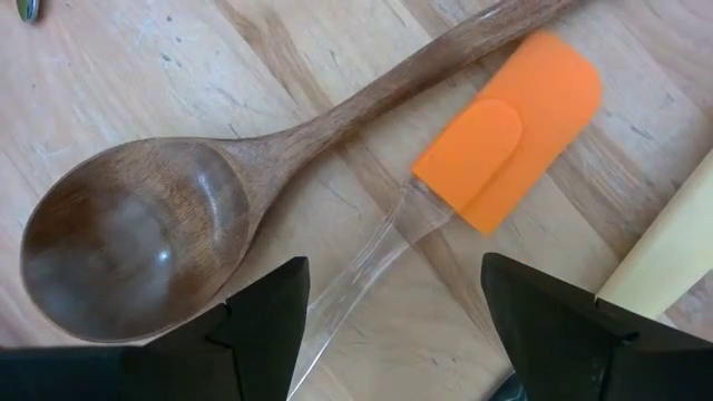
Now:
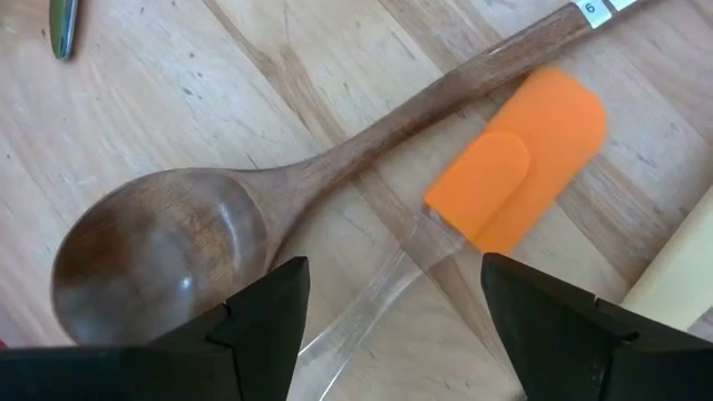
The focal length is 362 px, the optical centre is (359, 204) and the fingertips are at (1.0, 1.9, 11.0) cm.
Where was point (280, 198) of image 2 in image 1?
[262, 169]
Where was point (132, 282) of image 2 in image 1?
[107, 256]
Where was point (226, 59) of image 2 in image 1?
[207, 23]
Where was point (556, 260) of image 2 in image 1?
[546, 233]
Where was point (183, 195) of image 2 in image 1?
[161, 166]
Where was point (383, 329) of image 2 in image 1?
[369, 304]
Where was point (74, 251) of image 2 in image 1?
[44, 224]
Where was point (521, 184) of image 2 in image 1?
[512, 155]
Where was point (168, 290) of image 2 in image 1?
[145, 264]
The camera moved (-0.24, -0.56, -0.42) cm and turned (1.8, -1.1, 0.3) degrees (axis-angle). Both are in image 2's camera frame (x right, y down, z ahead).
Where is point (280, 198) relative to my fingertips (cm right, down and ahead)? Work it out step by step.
Same point in image 1: (262, 169)
Lens distortion: small
Without the rotation = (262, 169) rotated by (-1.8, 1.1, -0.3) degrees = (269, 181)
Shift in y = 181 - 198 = -17 px
Pixels from centre = 181 - 204 = -23 px
Depth = (focal length * move down - pixels from centre * move ahead) / shift = (362 * (-0.56) - (-23) * (-0.42)) / (-17) = (-202.72 - 9.66) / (-17) = -212.38 / (-17) = 12.5 cm
Right of the camera = (x - centre x) * depth / focal length = (280 - 359) * 12.5 / 362 = -2.7 cm
Down from the camera = (y - centre y) * depth / focal length = (198 - 204) * 12.5 / 362 = -0.2 cm
Offset = (right, down, depth) - fingertips = (-2.7, -0.2, 12.5) - (1.0, 1.9, 11.0) = (-3.7, -2.1, 1.5) cm
Would closing now pinch that exact spot? no
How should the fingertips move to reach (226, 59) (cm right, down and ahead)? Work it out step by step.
Same point in image 1: (207, 23)
Lens distortion: small
Without the rotation = (207, 23) rotated by (-1.8, 1.1, -0.3) degrees = (216, 39)
Shift in y = 39 - 59 = -20 px
Pixels from centre = 39 - 204 = -165 px
Depth = (focal length * move down - pixels from centre * move ahead) / shift = (362 * (-0.56) - (-165) * (-0.42)) / (-20) = (-202.72 - 69.3) / (-20) = -272.02 / (-20) = 13.6 cm
Right of the camera = (x - centre x) * depth / focal length = (226 - 359) * 13.6 / 362 = -5.0 cm
Down from the camera = (y - centre y) * depth / focal length = (59 - 204) * 13.6 / 362 = -5.4 cm
Offset = (right, down, depth) - fingertips = (-5.0, -5.4, 13.6) - (1.0, 1.9, 11.0) = (-6.0, -7.3, 2.6) cm
Would closing now pinch that exact spot? no
